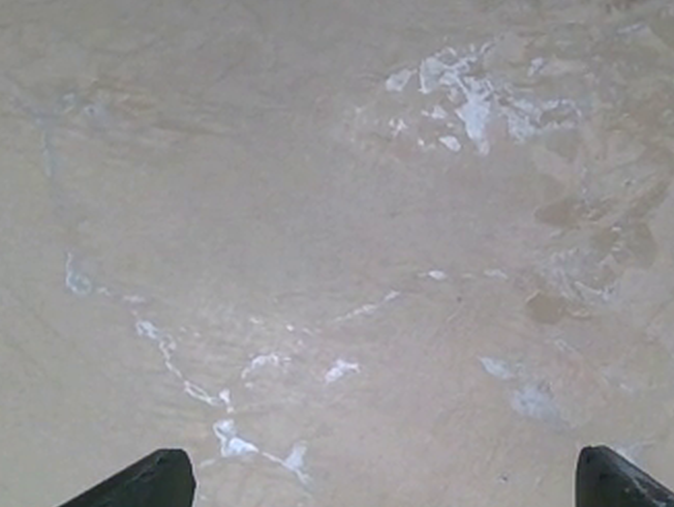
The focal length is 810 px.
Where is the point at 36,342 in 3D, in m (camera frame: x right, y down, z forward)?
(-0.114, 0.035, 0.320)

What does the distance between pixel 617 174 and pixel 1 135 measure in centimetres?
24.4

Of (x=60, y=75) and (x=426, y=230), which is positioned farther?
(x=60, y=75)

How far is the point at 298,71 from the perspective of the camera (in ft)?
1.090

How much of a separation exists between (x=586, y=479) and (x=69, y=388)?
0.233 meters

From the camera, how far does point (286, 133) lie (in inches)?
12.89

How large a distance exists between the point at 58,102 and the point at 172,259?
3.13 inches

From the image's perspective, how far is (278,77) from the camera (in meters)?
0.333

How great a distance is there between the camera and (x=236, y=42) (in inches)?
13.27

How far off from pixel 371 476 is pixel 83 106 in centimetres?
18.5

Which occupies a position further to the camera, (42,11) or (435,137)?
(42,11)

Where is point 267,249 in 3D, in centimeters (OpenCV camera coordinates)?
(-2.6, -0.1, 31.9)

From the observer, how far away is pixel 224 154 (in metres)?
0.328

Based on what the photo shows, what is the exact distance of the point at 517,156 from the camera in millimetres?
317

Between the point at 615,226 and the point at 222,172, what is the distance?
155mm

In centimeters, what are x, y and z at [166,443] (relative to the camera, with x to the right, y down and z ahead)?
(-6.4, 7.2, 30.7)

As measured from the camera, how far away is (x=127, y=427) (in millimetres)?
310

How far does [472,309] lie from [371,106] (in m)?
0.090

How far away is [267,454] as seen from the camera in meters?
0.303

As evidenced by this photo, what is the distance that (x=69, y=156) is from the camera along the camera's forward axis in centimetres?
33.4

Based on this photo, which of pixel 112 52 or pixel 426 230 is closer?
pixel 426 230
